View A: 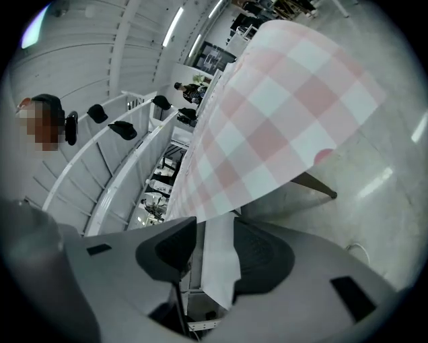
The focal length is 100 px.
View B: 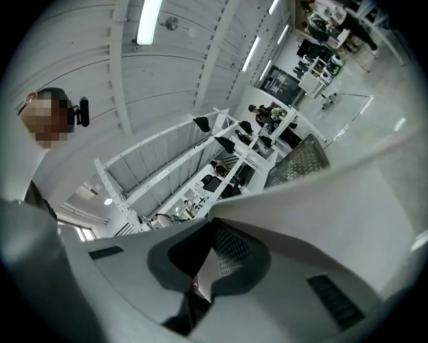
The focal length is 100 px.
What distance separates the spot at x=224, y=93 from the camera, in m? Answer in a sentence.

Its depth is about 2.895 m.

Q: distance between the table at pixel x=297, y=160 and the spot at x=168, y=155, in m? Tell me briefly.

Just about 1.502 m.

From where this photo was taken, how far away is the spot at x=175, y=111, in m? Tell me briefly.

About 2.058 m from the camera.

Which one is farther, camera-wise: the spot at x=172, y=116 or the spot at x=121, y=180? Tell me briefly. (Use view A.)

the spot at x=172, y=116

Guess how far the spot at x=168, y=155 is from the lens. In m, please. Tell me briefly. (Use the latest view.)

Around 1.378 m.

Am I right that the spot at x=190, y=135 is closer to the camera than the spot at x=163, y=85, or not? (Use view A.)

yes

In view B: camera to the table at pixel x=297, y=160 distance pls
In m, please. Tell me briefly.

Estimated at 0.693 m.

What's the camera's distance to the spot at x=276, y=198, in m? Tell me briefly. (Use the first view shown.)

Looks like 0.633 m.

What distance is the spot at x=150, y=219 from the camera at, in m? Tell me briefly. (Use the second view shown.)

Close to 1.040 m.

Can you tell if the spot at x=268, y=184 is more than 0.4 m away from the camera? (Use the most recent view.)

yes

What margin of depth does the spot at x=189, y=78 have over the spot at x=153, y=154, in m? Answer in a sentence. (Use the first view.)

The spot at x=189, y=78 is 2.380 m farther back.

